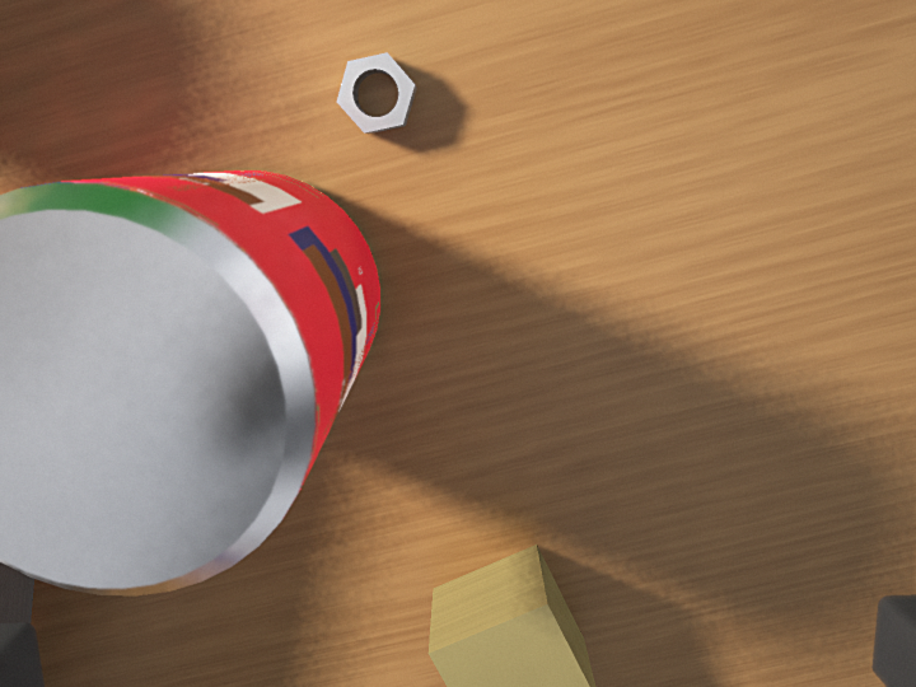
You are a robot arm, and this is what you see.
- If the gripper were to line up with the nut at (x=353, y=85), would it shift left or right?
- I'm going with left.
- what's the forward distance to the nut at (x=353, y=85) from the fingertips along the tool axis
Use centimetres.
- Still 13.7 centimetres.
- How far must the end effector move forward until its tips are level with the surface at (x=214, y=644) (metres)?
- Roughly 0.155 metres ahead of the tips.
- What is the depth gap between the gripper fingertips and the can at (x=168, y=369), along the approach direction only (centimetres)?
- Something like 3.9 centimetres.
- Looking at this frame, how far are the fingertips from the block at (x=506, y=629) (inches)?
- Looks like 5.5 inches.
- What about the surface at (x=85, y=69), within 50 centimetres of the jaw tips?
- yes
